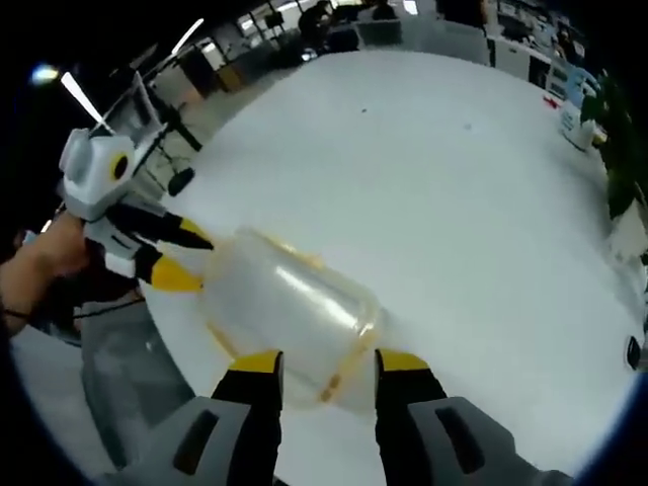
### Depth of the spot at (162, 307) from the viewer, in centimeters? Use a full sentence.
The spot at (162, 307) is at a depth of 31.2 centimeters.

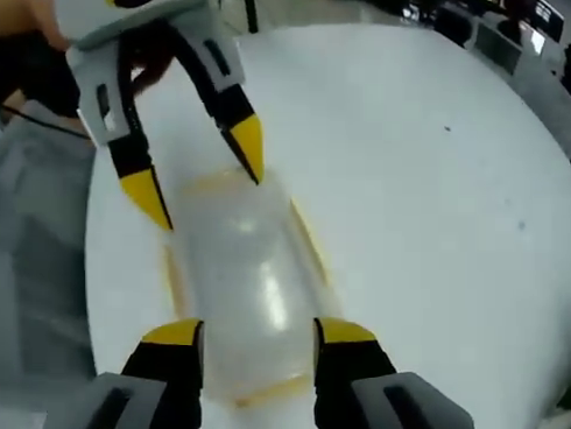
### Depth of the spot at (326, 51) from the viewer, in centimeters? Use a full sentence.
The spot at (326, 51) is at a depth of 46.9 centimeters.

